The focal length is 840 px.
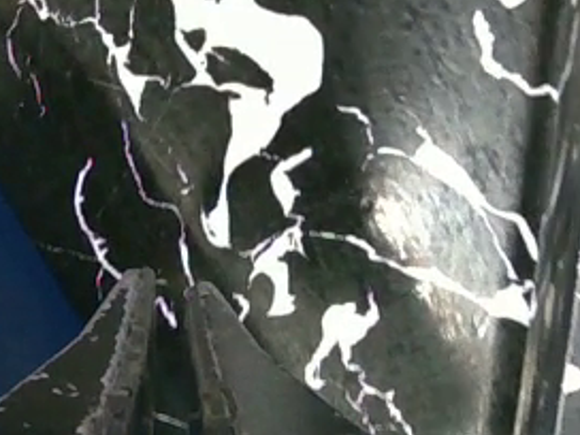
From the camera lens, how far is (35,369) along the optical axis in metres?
0.097

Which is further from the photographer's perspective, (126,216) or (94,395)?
(126,216)

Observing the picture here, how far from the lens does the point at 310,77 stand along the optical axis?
0.167 meters

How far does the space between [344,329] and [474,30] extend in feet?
0.216

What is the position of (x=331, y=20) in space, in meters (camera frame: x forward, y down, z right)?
(0.164, -0.038, 0.008)

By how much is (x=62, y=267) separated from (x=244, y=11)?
0.067 metres

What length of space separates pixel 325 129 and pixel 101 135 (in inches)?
1.80

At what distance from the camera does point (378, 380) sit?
0.183m

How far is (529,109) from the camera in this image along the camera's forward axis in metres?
0.168

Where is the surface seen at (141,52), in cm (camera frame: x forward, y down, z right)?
(16.5, -3.3, -3.0)

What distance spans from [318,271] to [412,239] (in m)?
0.020

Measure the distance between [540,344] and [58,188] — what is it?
0.105 metres

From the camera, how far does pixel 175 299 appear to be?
0.179 meters

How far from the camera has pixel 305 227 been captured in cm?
17.4

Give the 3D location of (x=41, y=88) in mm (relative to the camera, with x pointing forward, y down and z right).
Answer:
(167, -27, -51)

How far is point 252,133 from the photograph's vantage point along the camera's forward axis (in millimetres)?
170

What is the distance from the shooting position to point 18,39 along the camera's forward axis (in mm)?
165

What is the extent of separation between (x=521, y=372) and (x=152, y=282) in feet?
0.259

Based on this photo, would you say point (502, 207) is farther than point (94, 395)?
Yes

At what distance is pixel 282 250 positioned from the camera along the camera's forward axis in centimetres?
17.6

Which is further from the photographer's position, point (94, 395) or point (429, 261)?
point (429, 261)
